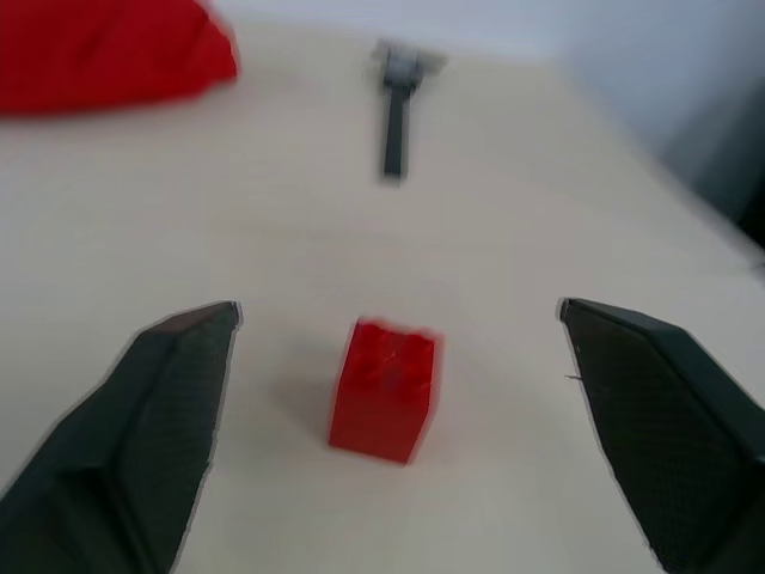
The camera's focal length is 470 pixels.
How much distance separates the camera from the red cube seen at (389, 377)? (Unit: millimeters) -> 143
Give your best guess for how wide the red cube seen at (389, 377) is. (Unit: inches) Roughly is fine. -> 1
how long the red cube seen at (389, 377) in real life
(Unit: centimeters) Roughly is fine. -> 4
